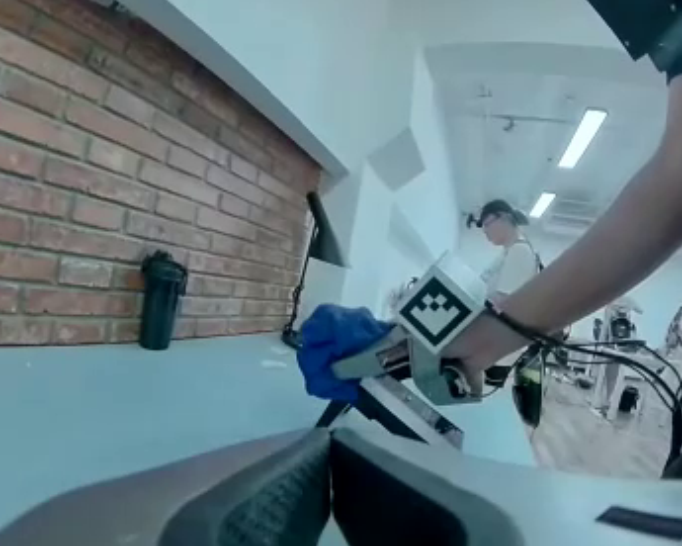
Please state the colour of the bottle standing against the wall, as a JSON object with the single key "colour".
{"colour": "black"}

Tell me how far into the scene the point at [576, 214] sits, measured from the camera. Tell me briefly.
Roughly 4.623 m.

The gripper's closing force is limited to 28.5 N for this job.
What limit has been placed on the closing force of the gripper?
28.5 N

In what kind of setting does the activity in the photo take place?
It takes place indoors, in a bright workspace with white walls and ceiling lights.

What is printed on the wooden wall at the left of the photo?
The wall at the left is made of brick rather than wood, and nothing appears to be printed on it.

